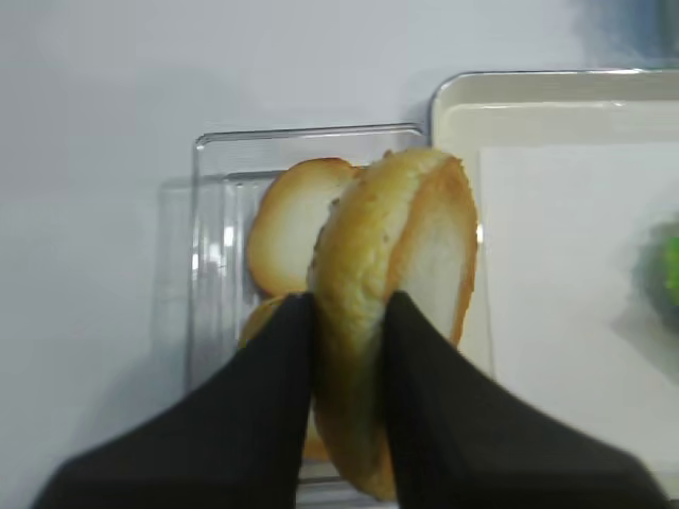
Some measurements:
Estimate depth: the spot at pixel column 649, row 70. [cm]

~33.0 centimetres.

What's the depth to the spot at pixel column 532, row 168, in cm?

~34.4 centimetres.

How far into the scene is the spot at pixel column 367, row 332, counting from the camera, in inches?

~4.2 inches.

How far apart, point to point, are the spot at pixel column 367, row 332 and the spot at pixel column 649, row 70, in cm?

~31.8 centimetres.

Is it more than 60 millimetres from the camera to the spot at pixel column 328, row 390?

Yes.

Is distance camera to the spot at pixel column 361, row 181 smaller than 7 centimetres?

No.

